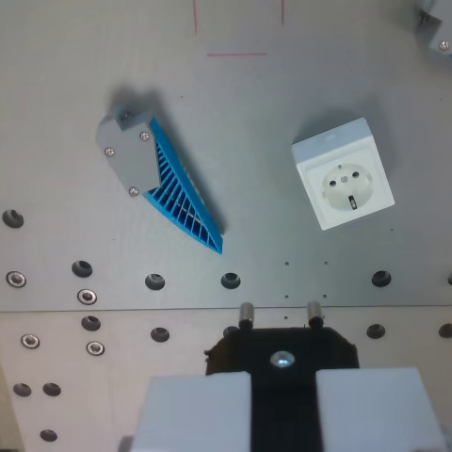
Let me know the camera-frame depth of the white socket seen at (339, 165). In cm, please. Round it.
43

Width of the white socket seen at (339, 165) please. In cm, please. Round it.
6

